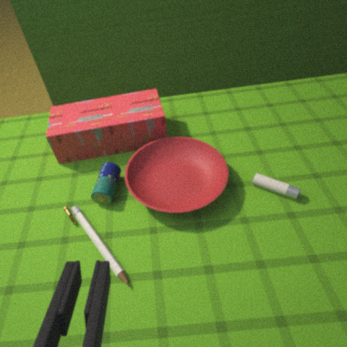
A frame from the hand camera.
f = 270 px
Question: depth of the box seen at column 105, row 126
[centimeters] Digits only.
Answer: 36

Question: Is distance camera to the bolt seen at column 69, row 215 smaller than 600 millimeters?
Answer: yes

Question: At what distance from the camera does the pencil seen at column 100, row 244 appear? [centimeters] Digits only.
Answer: 29

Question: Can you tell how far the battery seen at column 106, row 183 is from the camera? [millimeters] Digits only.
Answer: 325

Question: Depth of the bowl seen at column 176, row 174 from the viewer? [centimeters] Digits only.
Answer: 36

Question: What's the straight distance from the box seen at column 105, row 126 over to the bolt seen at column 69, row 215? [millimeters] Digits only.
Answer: 124

